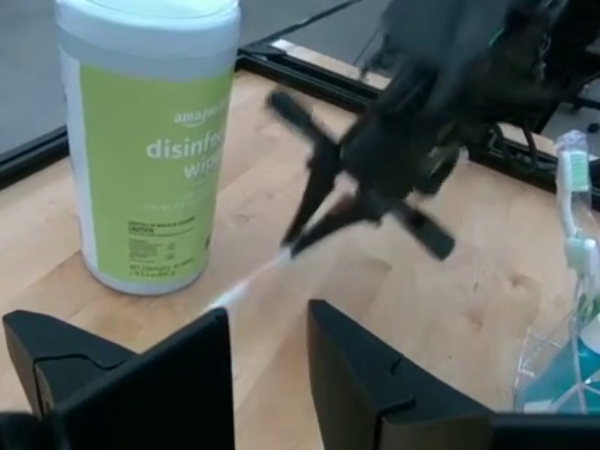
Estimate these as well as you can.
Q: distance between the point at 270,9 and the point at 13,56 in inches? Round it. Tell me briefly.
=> Estimated: 84 inches.
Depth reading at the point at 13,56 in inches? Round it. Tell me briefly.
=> Approximately 100 inches.
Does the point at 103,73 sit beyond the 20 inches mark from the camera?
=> no
